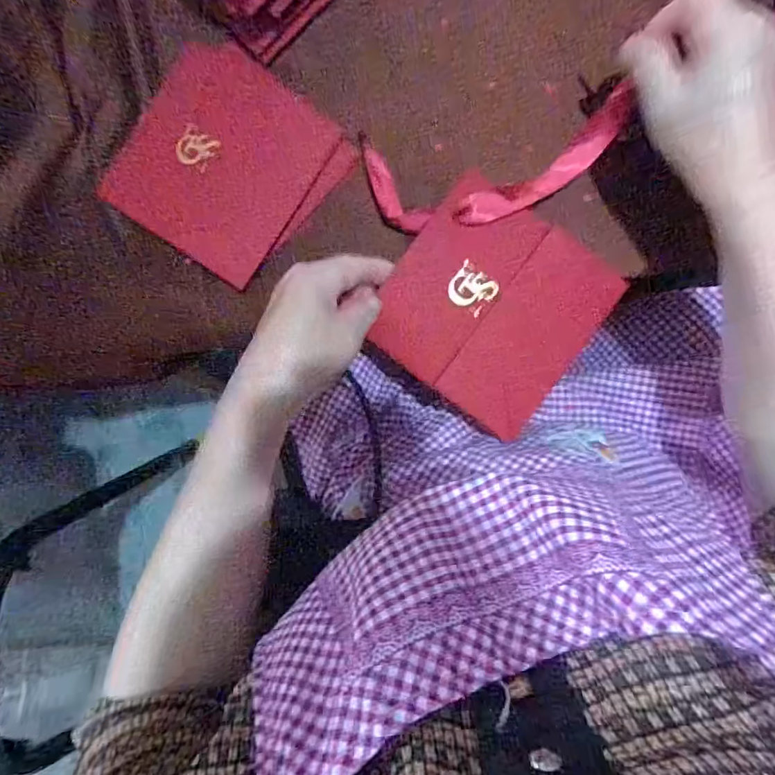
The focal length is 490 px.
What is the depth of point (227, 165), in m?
0.371
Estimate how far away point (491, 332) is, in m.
0.343
